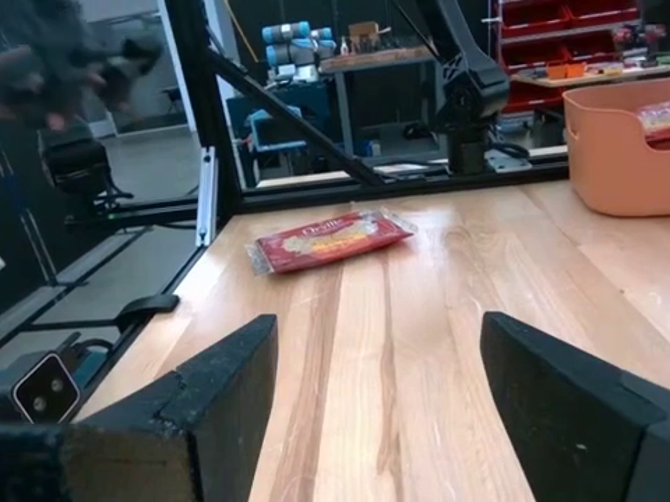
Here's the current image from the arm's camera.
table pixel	[445, 307]
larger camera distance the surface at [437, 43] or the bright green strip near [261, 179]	not found
